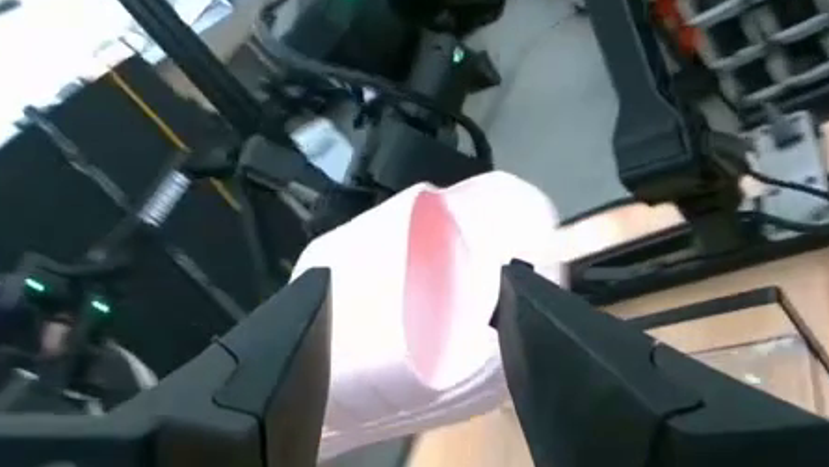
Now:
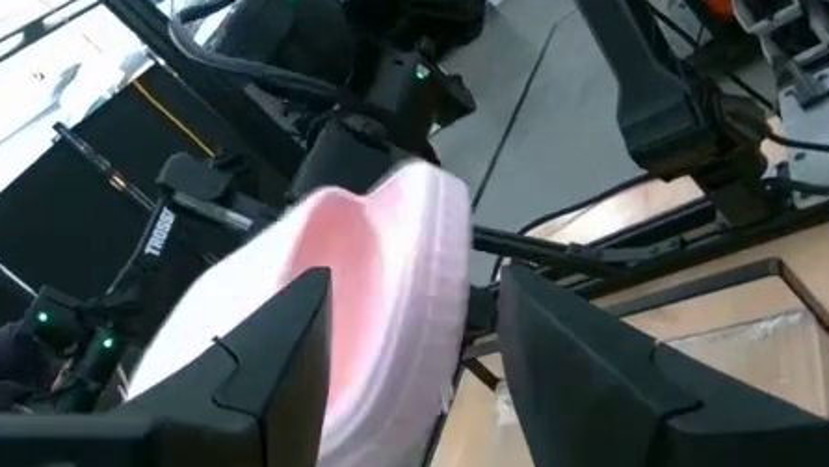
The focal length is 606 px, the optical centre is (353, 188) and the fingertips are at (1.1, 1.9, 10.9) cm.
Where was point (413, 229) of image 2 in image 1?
[499, 228]
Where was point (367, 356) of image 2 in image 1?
[449, 350]
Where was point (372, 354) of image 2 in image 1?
[457, 348]
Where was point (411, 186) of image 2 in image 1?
[492, 186]
